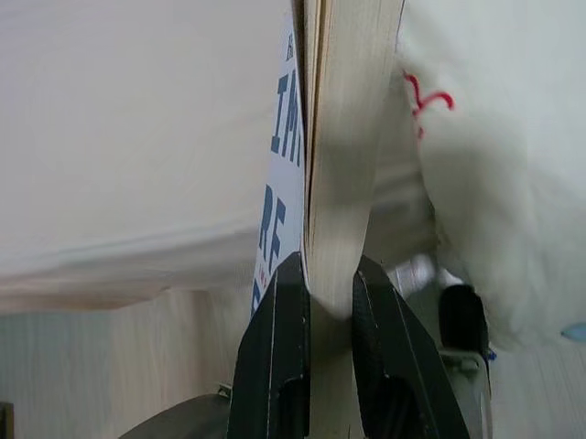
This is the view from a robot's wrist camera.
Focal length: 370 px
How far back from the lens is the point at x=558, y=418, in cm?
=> 63.7cm
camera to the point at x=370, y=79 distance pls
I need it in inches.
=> 3.1in
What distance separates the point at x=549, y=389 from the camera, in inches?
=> 25.5in
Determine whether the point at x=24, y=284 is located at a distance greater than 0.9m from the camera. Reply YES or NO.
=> NO
